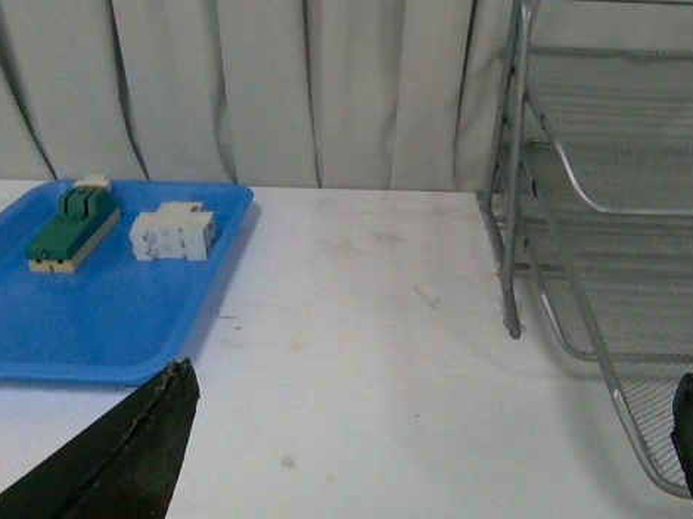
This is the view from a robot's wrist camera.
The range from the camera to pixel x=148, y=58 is 25.9 inches.
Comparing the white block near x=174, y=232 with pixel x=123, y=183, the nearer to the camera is the white block near x=174, y=232.
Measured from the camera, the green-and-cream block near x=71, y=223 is 23.7 inches away.
